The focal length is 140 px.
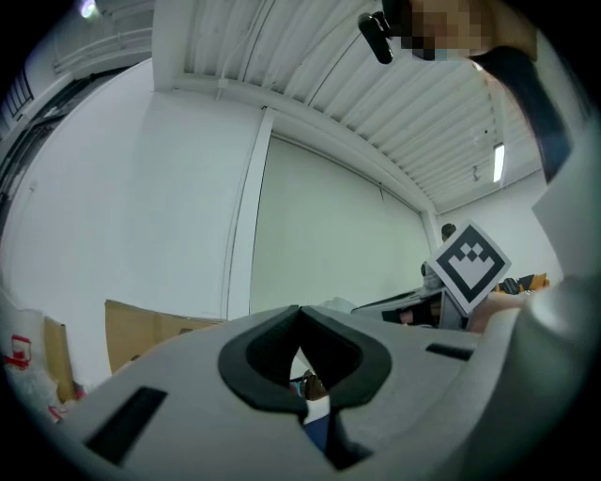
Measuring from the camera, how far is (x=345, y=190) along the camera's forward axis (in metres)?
1.628

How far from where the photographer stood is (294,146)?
4.788 ft

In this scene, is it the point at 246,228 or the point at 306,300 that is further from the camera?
the point at 306,300

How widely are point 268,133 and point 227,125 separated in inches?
13.61

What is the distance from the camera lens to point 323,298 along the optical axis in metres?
1.052

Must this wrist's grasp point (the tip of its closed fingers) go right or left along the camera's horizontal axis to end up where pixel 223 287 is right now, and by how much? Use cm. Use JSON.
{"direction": "left", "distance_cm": 36.8}

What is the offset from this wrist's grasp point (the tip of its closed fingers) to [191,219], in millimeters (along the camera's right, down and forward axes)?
(-569, -148, 514)

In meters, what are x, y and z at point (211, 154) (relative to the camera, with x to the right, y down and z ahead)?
(-0.586, -0.555, 0.775)

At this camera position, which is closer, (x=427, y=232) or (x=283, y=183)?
(x=283, y=183)

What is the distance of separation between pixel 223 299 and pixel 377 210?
6.842 ft

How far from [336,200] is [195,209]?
4.234 feet

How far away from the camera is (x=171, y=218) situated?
1.880 ft

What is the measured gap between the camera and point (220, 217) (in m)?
0.703

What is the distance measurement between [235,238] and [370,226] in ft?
5.102

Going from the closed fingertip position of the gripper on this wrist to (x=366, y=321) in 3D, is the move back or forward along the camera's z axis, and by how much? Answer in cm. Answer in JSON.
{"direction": "back", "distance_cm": 3.3}

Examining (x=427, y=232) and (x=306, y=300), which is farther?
(x=427, y=232)

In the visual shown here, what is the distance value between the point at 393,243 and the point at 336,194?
1167 mm

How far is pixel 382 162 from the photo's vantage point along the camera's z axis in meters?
1.974

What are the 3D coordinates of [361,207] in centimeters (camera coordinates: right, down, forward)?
(76.9, -38.5, 168.0)

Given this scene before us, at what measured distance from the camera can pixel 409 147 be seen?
179.5 cm

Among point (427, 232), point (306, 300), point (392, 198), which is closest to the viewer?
point (306, 300)

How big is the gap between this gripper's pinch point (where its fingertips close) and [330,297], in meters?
1.089

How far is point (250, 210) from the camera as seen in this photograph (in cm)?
76.0

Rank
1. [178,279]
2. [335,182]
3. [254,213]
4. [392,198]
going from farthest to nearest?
[392,198]
[335,182]
[254,213]
[178,279]

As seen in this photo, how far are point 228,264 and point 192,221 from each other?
29.8 centimetres

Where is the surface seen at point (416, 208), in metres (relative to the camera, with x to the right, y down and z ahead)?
(2.978, -0.758, 2.985)

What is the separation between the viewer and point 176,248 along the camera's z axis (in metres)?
0.552
